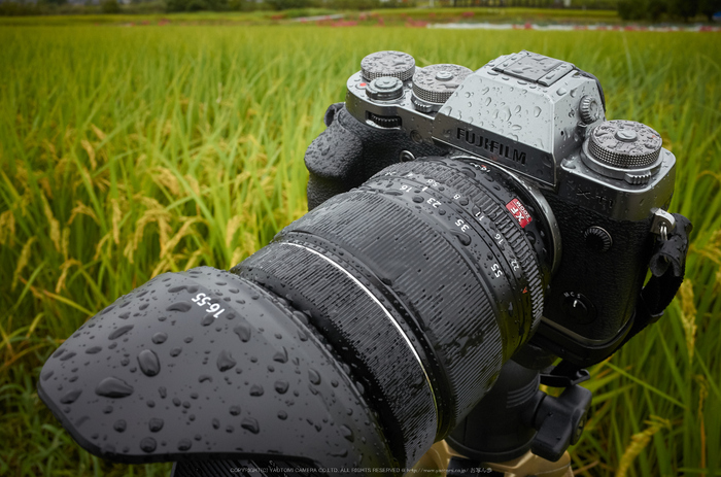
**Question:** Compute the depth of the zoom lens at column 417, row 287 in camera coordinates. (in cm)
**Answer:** Its depth is about 21.8 centimetres.

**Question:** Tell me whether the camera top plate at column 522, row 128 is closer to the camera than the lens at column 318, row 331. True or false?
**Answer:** False.

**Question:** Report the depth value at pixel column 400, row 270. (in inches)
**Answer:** About 8.6 inches from the camera.

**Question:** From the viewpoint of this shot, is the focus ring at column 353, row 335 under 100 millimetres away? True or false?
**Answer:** False.

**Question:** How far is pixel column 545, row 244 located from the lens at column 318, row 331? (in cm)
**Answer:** 10.7 centimetres or so.

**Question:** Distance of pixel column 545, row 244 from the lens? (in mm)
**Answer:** 271 millimetres, roughly.

